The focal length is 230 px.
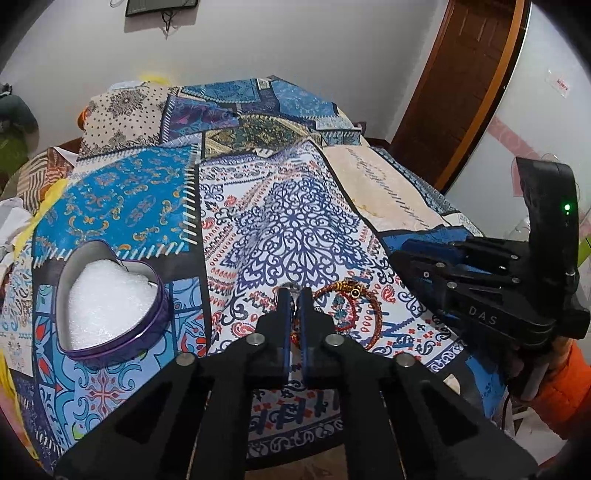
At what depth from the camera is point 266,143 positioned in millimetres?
400

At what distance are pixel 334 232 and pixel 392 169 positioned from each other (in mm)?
256

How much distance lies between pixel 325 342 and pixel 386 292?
0.10 meters

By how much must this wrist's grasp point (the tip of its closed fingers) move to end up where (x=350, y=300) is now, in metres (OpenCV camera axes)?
(0.038, 0.009, 0.021)

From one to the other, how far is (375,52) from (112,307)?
2.02 meters

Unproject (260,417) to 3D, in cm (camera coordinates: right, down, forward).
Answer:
(-1.8, 9.0, 8.7)

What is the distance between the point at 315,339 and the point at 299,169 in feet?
0.64

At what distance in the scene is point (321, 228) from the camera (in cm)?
18.5

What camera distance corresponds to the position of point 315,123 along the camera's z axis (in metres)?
0.56

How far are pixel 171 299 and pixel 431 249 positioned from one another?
22.0 cm

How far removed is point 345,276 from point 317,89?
167.0cm

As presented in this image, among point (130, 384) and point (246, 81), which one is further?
point (246, 81)

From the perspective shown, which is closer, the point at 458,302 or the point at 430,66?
the point at 458,302

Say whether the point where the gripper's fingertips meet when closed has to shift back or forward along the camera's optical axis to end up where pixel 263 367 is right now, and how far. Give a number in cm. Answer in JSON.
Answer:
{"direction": "back", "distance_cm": 6.3}

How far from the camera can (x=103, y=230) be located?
176 mm

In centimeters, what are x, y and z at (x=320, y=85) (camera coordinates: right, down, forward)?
(17.8, -111.5, 138.4)

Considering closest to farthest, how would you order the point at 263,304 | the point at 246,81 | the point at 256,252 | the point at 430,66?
the point at 263,304 → the point at 256,252 → the point at 246,81 → the point at 430,66

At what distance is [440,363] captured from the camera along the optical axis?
106 millimetres

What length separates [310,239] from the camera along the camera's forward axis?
6.97 inches

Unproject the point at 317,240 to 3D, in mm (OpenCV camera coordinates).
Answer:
(16, 2, 178)

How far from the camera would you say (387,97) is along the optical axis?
1655 millimetres

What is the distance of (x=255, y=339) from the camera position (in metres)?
0.08

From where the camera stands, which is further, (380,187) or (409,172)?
(409,172)

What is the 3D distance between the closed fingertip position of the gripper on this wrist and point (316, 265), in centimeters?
4.0

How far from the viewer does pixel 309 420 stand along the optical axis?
8.7 centimetres

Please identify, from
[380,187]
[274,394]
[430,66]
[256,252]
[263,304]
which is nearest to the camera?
[274,394]

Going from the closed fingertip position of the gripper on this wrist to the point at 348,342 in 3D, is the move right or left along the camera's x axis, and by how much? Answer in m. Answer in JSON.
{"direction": "right", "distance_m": 0.020}
